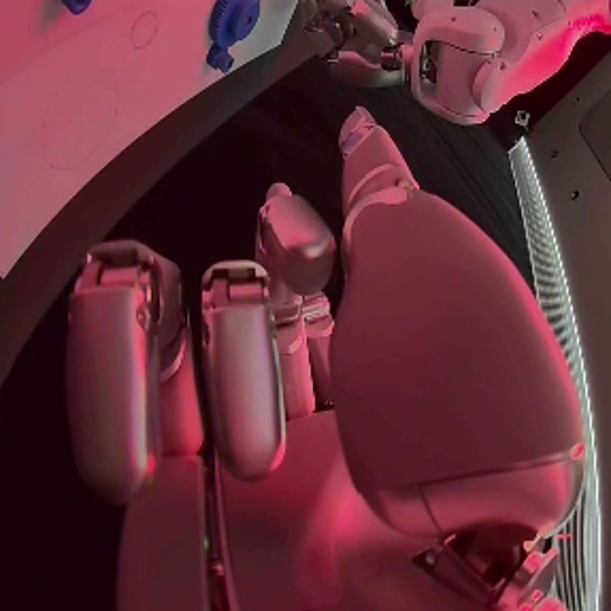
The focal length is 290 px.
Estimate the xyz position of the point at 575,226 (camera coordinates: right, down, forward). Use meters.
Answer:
(1.690, -0.328, 1.248)

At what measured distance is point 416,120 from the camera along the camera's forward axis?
1.343 meters

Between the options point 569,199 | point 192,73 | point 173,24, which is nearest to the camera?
point 173,24

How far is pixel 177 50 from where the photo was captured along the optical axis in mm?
186

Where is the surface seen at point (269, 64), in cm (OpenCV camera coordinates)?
(-6.8, -29.4, 38.3)

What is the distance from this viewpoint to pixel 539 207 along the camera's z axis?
1603 millimetres

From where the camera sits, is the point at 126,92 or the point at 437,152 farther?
the point at 437,152

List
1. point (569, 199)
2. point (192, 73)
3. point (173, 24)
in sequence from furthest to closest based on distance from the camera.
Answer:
point (569, 199)
point (192, 73)
point (173, 24)

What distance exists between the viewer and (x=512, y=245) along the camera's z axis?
1.526m

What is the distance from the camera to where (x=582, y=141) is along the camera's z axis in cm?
130.2

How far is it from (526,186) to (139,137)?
8.348 ft

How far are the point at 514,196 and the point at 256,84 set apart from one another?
2.279m

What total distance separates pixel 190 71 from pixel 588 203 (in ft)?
7.080

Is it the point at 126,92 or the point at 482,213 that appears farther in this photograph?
the point at 482,213

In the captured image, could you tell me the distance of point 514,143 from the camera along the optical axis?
2037mm

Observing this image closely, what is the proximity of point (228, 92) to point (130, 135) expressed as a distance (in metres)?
0.171

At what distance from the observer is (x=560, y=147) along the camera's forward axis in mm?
1493

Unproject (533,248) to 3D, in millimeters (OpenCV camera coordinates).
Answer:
(1578, -267, 1571)

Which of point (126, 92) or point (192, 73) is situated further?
point (192, 73)

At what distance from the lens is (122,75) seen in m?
0.154

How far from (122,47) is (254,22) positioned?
0.441ft

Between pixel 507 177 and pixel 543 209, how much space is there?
0.433 metres

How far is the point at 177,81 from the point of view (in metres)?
0.215
